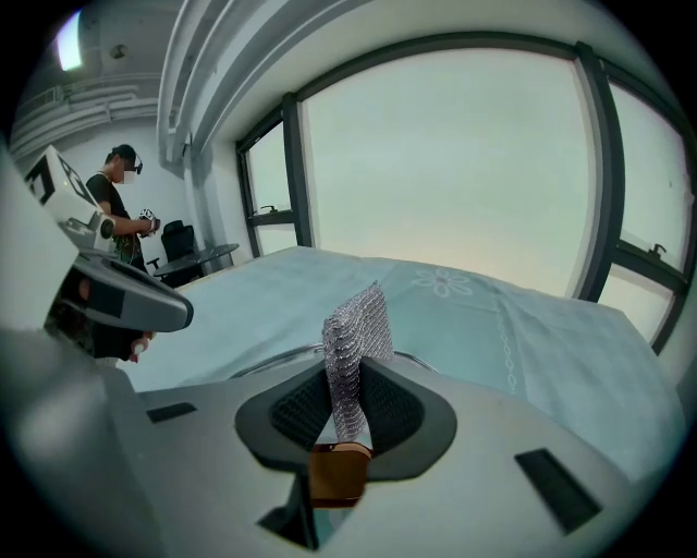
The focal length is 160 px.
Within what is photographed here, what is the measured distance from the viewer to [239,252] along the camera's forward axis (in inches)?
67.66

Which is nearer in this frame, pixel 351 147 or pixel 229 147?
pixel 351 147

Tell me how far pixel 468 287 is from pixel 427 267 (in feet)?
0.481

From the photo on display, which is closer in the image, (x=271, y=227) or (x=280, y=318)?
(x=280, y=318)

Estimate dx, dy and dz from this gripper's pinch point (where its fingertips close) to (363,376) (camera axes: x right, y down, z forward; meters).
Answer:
(0.017, 0.004, -0.021)

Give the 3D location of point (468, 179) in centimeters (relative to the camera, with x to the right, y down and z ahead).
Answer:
(52.7, -41.9, 54.8)

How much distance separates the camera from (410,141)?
0.622 m

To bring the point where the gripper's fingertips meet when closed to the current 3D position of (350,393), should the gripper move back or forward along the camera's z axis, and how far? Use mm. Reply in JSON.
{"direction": "back", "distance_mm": 23}

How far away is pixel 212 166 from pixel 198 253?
930mm

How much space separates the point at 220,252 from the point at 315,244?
0.844 m

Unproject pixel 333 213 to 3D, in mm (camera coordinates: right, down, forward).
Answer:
(-82, -427, 1057)

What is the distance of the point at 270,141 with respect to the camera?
1095 mm

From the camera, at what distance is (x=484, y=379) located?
0.145m

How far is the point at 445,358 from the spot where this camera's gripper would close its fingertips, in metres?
0.172

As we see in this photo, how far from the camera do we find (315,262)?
1.937 feet

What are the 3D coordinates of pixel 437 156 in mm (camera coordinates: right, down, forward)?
(408, -540, 584)

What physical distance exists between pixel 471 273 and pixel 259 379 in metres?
0.539

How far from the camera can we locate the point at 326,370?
0.082 meters

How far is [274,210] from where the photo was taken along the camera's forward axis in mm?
1398

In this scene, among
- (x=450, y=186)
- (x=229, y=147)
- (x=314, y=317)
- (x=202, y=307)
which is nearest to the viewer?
(x=314, y=317)

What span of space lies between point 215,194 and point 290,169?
3.554ft

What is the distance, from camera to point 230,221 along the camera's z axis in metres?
1.548

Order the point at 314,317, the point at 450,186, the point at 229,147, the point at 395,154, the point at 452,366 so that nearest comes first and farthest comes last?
the point at 452,366 < the point at 314,317 < the point at 450,186 < the point at 395,154 < the point at 229,147

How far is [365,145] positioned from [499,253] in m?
0.859

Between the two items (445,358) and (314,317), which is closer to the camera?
(445,358)

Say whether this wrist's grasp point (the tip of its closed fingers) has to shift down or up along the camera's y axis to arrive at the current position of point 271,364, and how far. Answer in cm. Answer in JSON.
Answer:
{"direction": "down", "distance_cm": 6.5}

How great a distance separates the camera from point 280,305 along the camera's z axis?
1.094ft
